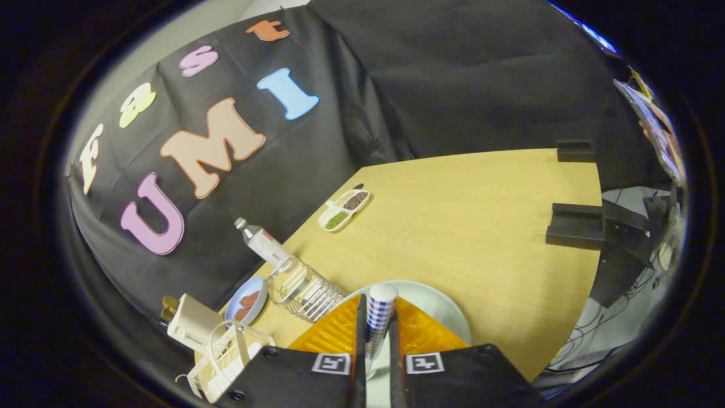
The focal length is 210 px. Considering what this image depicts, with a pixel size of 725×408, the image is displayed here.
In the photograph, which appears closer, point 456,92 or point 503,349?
point 503,349

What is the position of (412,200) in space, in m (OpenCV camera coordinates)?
(0.111, -0.010, 0.469)

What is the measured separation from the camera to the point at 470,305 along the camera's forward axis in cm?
19.7

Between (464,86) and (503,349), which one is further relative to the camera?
(464,86)

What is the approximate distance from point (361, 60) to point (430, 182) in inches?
35.77

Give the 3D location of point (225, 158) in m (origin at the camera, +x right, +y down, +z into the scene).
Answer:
(-0.554, -0.218, 0.714)

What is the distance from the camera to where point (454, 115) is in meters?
0.804

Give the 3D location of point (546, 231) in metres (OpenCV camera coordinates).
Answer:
(0.235, 0.036, 0.195)

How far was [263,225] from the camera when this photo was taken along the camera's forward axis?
0.829 meters

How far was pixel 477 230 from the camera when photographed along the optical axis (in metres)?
0.288

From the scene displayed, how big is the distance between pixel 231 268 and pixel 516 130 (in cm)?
135.7

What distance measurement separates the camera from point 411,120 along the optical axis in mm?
997

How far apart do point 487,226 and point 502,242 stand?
0.047 meters

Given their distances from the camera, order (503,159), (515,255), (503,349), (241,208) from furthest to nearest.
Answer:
(241,208) → (503,159) → (515,255) → (503,349)

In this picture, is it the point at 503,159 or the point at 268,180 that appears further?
the point at 268,180

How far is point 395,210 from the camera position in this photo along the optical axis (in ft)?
1.565

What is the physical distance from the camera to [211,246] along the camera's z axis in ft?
2.316

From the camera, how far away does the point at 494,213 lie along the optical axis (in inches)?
11.54

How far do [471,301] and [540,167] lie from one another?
1.029 ft

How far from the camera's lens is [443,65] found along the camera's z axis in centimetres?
65.0

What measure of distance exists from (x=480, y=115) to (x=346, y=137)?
0.610 meters

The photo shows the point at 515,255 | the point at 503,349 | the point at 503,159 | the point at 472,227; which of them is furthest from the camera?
the point at 503,159

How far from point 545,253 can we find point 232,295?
107.6 centimetres
